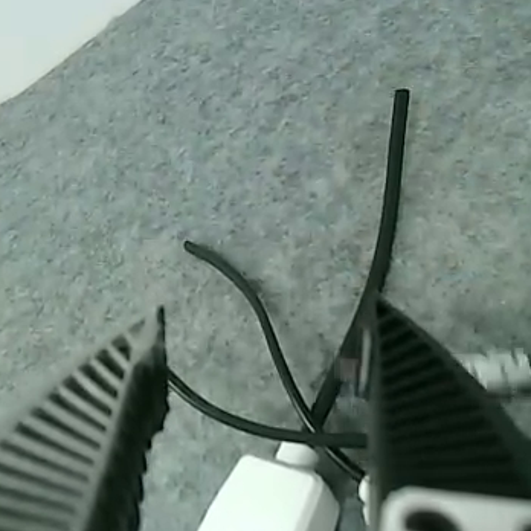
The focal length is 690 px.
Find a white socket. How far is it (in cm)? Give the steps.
Location: (258, 527)
Edges: (208, 508), (339, 508)
Size in pixels = 339 - 208 = 131 px
Real size ≈ 3.5 cm
Depth = focal length × real size / size in pixels = 690 × 3.5 / 131 = 18.4 cm
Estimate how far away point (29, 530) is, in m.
0.08
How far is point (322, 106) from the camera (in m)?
0.29
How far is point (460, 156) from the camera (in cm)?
23.8
